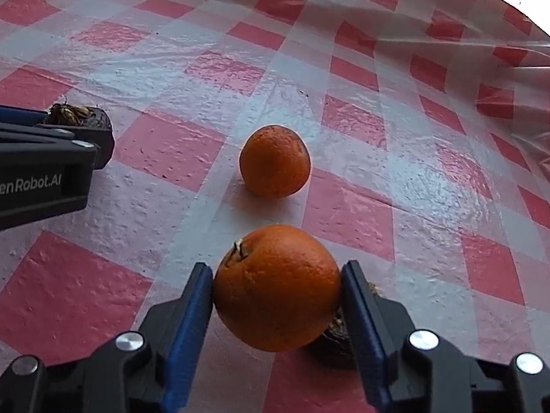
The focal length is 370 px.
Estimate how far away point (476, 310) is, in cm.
18.6
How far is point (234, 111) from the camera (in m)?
0.25
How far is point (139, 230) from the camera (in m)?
0.16
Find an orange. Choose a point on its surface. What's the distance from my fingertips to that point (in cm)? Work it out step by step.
Where the fingertips would meet: at (281, 283), depth ≈ 12.9 cm
Orange: at (278, 280), depth ≈ 10.6 cm
Forward = object depth - fingertip depth = 10.6 - 12.9 = -2.3 cm
Right of the fingertips ≈ -0.1 cm
Down from the fingertips ≈ -0.8 cm
Straight-line distance = √(forward² + right² + down²) = √((-2.3)² + (-0.1)² + (-0.8)²) = 2.4 cm
